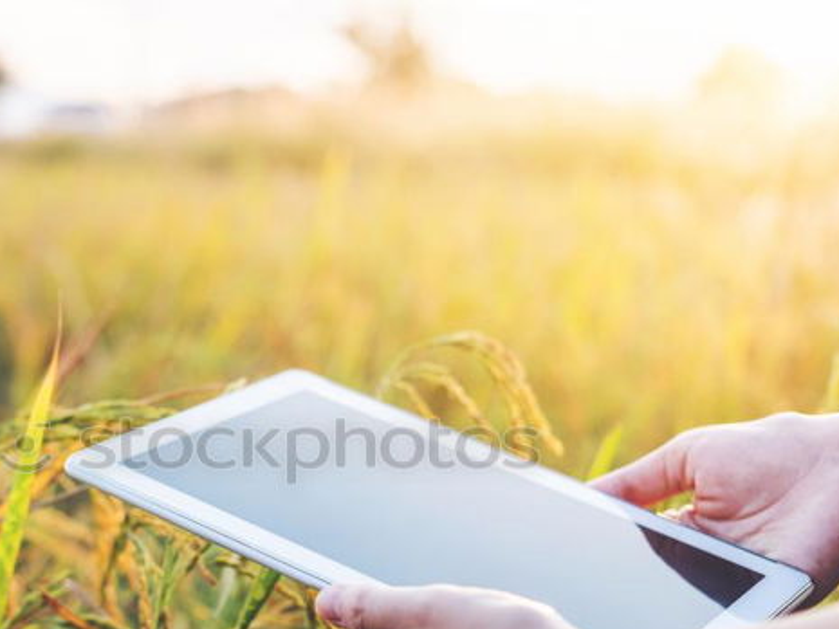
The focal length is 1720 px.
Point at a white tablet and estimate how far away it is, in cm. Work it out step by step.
Position in the image: (424, 510)
Opposite edges: (73, 456), (798, 597)
Size in the image = √((798 - 73)² + (597 - 456)²) = 739 px
Physical size ≈ 27.6 cm
Distance from the camera = focal length × physical size / size in the image = 1720 × 27.6 / 739 = 64.2 cm
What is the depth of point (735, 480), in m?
0.688
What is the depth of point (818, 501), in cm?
66.8
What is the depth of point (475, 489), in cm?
67.9
